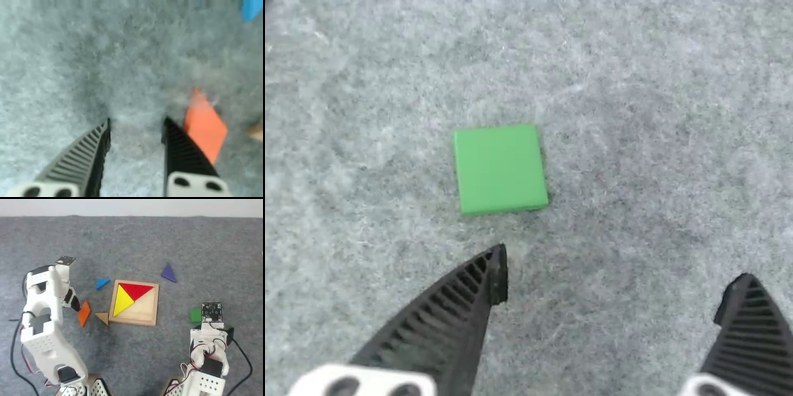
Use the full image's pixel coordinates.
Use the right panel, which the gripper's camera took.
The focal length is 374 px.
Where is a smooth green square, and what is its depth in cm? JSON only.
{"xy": [500, 169], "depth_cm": 15.6}
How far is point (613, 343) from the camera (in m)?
0.154
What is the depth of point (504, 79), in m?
0.177
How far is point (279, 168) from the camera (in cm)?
14.9
